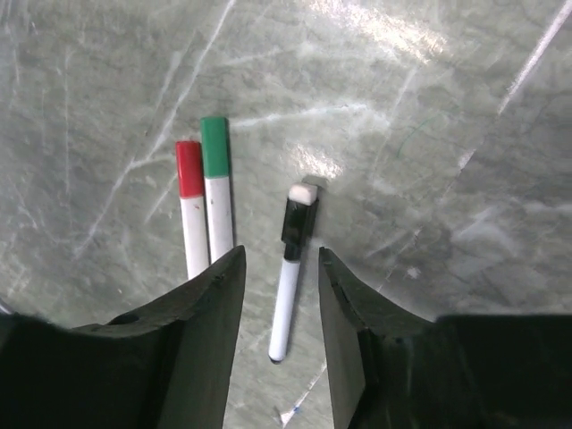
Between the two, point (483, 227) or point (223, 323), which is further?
point (483, 227)

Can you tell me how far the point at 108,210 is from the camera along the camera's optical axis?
23.7 centimetres

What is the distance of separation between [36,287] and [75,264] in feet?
0.236

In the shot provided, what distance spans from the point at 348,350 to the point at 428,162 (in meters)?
0.103

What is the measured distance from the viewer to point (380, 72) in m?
0.145

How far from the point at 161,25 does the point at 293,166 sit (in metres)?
0.100

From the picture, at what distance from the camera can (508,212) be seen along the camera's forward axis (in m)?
0.141

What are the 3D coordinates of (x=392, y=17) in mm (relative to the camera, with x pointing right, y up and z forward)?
(39, 77, 137)

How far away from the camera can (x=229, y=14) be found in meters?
0.163

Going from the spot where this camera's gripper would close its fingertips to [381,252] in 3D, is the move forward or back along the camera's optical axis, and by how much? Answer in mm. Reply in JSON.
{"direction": "forward", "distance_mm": 19}

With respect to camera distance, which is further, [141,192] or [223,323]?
[141,192]

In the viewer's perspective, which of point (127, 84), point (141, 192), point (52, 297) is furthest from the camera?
point (52, 297)

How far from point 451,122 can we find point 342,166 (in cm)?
4.9

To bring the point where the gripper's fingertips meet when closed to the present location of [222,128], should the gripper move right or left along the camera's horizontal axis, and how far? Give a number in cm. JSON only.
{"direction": "left", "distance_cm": 3.0}

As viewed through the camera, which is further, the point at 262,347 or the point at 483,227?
the point at 262,347

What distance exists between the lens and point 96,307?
278mm

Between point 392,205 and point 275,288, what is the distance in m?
0.083

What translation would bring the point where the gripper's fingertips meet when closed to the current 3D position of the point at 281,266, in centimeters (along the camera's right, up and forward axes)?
(-0.1, -1.1, 4.4)

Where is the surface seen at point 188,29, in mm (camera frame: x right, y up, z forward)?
(-52, 91, 173)

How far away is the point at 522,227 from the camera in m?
0.140

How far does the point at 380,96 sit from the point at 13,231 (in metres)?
0.318

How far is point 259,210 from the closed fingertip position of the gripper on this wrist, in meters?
0.046

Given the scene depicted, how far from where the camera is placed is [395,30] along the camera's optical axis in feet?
0.452

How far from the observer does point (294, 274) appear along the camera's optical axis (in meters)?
0.184

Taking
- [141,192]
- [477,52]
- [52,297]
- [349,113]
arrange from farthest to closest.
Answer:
1. [52,297]
2. [141,192]
3. [349,113]
4. [477,52]

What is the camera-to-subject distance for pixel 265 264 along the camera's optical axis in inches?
7.78

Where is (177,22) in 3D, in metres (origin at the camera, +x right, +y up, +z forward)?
(-0.058, 0.095, 0.175)
